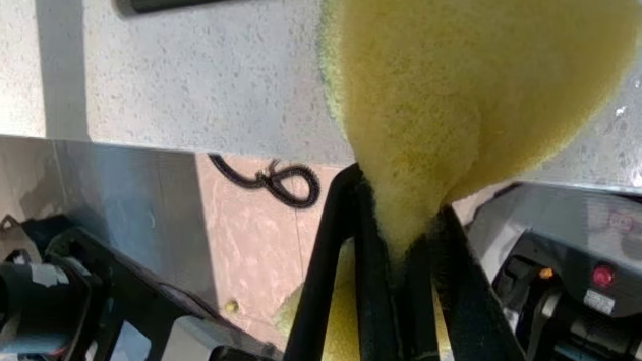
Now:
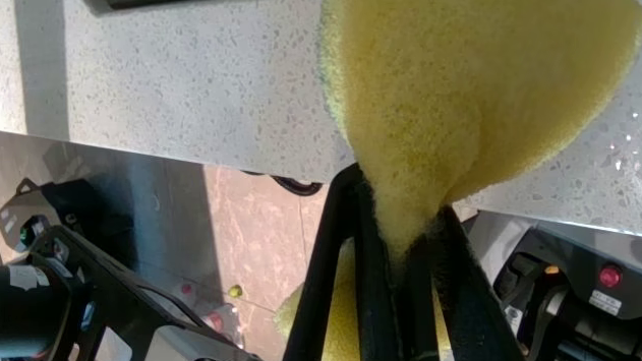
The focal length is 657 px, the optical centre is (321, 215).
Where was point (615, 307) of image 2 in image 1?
[608, 306]
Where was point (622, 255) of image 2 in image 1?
[613, 254]
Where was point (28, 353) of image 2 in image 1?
[47, 349]
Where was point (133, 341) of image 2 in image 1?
[152, 333]
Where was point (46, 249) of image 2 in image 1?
[63, 250]
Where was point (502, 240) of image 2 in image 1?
[497, 244]
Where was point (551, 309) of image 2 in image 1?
[547, 311]
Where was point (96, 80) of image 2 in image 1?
[121, 81]
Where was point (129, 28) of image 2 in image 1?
[156, 30]
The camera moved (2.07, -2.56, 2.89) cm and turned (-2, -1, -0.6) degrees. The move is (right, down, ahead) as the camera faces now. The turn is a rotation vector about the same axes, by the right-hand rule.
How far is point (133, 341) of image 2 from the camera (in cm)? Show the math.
In image 1: (152, 333)
Lens distortion: small
Without the rotation = (152, 333) rotated by (2, 1, 0.6) degrees = (164, 307)
Disparity in y = 307 - 341 = -34 px
Pixels from centre = 307 - 215 = 92 px
Depth = (focal length · move down - pixels from centre · move ahead) / disparity = (657 · (-2.56) - 92 · 2.89) / (-34) = (-1681.92 - 265.88) / (-34) = -1947.8 / (-34) = 57.3 cm
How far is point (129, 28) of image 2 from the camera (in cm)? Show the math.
In image 1: (156, 30)
Lens distortion: small
Without the rotation = (156, 30) rotated by (2, 1, 0.6) degrees = (169, 4)
Disparity in x = 169 - 129 = 40 px
Pixels from centre = 169 - 321 = -152 px
Depth = (focal length · move right - pixels from centre · move ahead) / disparity = (657 · 2.07 - (-152) · 2.89) / 40 = (1359.99 - (-439.28)) / 40 = 1799.27 / 40 = 45.0 cm
